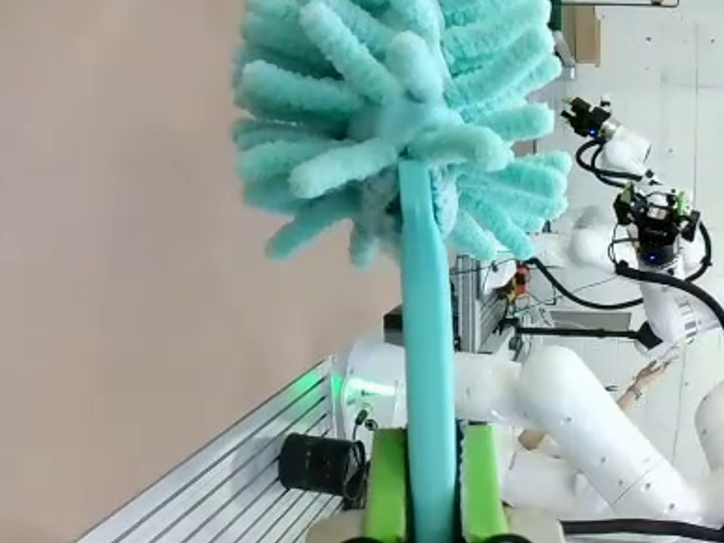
Operator: How far away from the viewer does the duster @ (393, 34) sit (inches)?
Robot: about 5.4 in
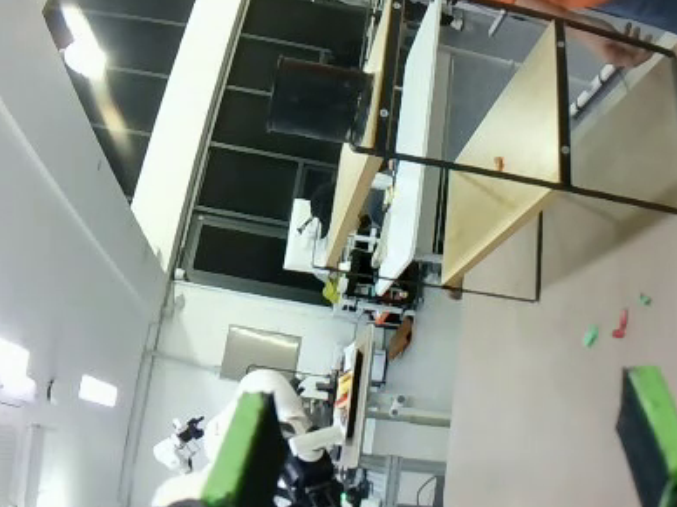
Operator: How far away from the viewer does the shelf @ (515, 148) sit (inches)?
Robot: about 26.0 in
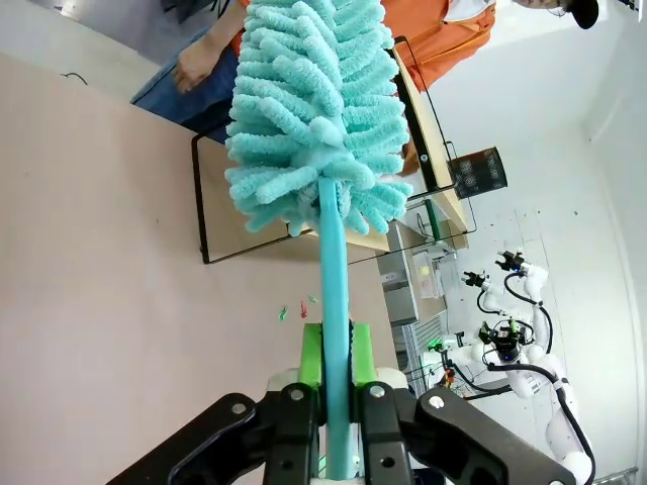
Operator: How far away from the viewer does the fluffy teal microfibre duster @ (314, 112) sit (inches)?
Robot: about 5.3 in
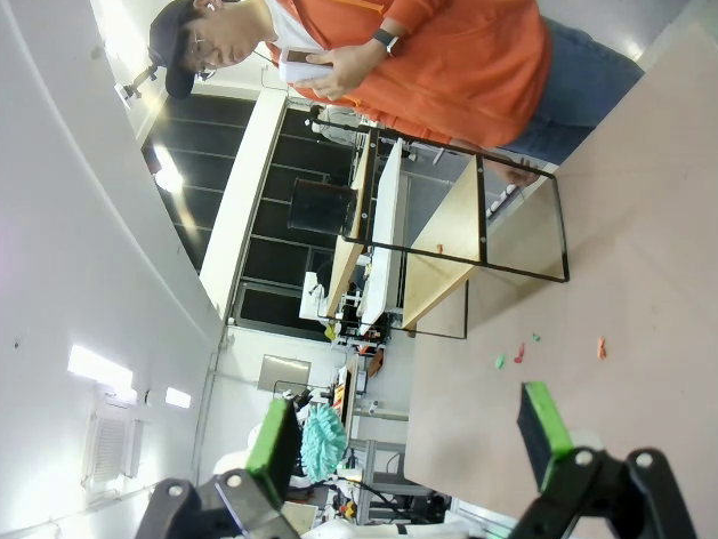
Operator: How far away from the viewer does pixel (276, 160) sit (inches)?
Robot: about 195.0 in
